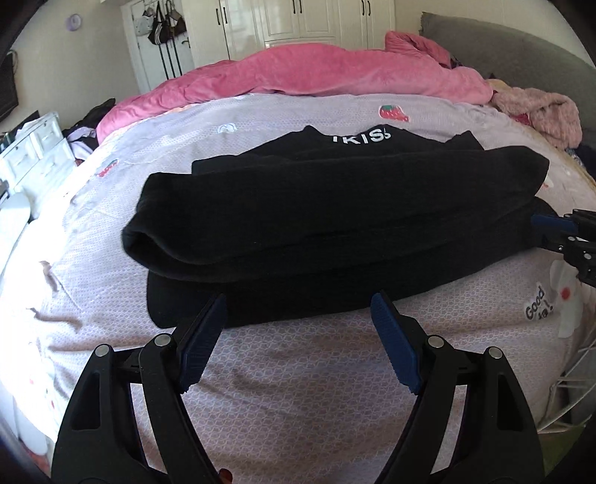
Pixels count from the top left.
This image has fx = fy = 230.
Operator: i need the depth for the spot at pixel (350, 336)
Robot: Around 12.4 centimeters.
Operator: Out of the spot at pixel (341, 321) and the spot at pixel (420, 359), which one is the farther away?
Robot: The spot at pixel (341, 321).
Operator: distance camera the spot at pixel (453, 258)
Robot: Around 13.7 centimeters.
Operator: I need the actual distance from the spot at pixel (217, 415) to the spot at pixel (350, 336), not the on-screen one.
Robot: Around 9.2 centimeters.
